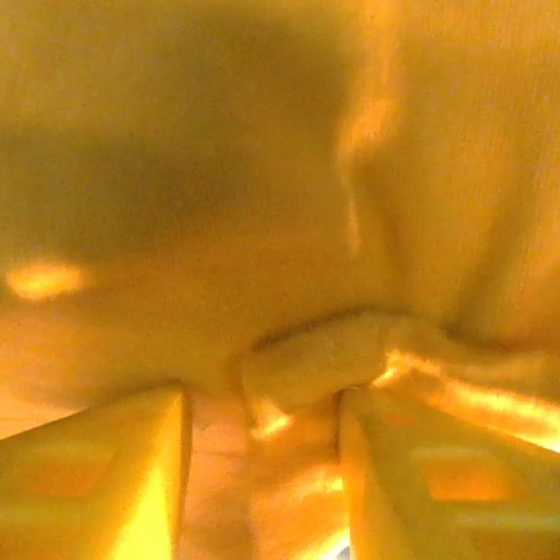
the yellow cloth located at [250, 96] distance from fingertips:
5.3 cm
